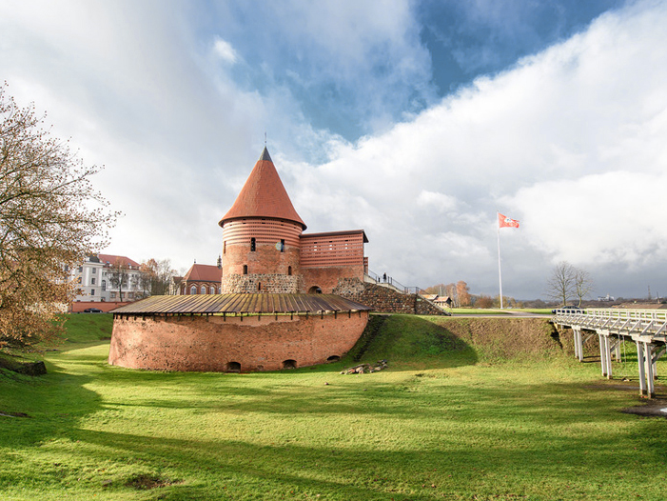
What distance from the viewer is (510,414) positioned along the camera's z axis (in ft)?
35.6

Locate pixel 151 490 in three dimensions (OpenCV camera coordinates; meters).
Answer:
(-2.79, 3.71, 6.65)

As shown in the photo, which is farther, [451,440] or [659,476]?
[451,440]

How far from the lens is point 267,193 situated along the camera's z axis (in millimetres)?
28083

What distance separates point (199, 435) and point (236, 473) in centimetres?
266

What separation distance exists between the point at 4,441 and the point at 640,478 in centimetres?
1149

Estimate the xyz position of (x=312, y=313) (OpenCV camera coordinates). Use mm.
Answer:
(-967, 3101, 20376)

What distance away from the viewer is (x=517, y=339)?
20656 mm

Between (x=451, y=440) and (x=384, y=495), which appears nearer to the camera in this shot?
(x=384, y=495)

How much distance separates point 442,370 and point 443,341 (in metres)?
3.87

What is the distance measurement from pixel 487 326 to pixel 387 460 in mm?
15789

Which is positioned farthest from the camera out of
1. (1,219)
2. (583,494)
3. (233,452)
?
(1,219)

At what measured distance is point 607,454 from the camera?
7989mm

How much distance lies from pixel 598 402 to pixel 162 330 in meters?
18.1

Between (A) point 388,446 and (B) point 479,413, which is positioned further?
(B) point 479,413

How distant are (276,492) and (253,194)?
908 inches

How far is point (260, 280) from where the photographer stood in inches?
1062

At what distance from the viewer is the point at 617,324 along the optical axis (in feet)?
47.0

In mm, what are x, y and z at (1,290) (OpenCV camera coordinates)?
(-9956, 1216, 13105)

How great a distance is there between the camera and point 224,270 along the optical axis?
92.6 feet

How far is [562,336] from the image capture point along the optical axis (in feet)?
66.4

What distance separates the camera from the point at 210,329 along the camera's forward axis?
19768 millimetres

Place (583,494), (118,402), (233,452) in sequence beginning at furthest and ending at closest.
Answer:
(118,402) > (233,452) > (583,494)
